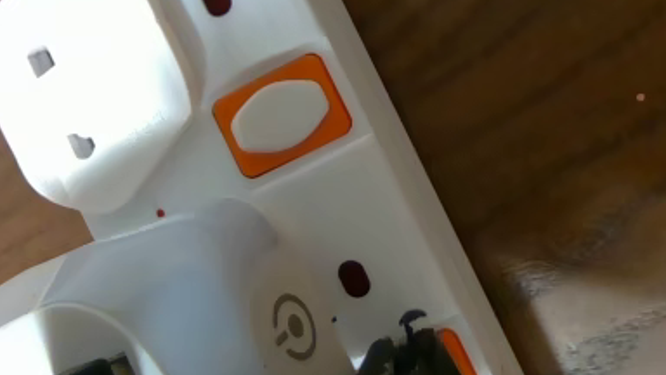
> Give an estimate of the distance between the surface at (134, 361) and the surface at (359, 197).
4.4 centimeters
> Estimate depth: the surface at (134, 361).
7.6 centimeters
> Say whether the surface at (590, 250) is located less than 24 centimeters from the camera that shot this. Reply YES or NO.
YES
